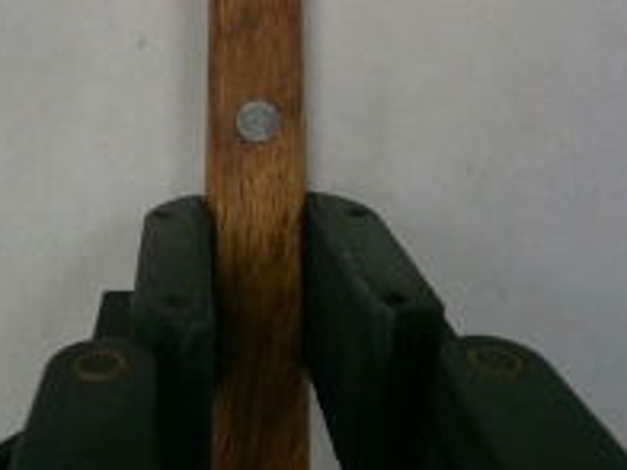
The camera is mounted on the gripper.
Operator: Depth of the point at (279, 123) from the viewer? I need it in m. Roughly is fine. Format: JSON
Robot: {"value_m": 0.09}
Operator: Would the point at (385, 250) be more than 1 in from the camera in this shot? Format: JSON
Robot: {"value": true}
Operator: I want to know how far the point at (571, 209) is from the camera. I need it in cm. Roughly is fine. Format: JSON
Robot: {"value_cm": 12}
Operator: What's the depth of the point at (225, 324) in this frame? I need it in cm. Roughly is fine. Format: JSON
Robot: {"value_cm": 9}
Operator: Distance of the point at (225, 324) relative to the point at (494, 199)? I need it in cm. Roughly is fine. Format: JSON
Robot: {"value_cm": 5}
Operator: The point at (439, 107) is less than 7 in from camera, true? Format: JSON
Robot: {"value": true}
